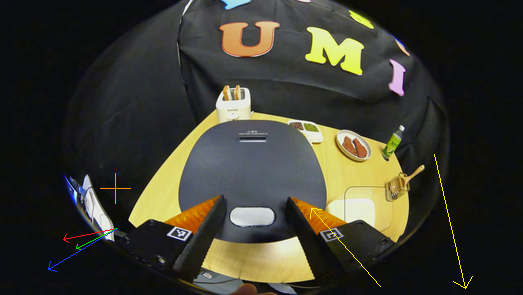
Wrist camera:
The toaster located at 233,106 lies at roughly 39 cm from the camera.
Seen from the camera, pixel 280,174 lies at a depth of 17 cm.
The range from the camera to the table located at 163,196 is 29 cm.
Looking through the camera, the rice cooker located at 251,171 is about 17 cm away.
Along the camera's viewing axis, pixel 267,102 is 67 cm out.
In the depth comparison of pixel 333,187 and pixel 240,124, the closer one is pixel 240,124.
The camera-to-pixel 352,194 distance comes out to 29 cm.
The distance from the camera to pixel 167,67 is 45 cm.
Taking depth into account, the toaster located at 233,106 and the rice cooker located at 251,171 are 29 cm apart.
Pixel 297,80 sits 56 cm from the camera.
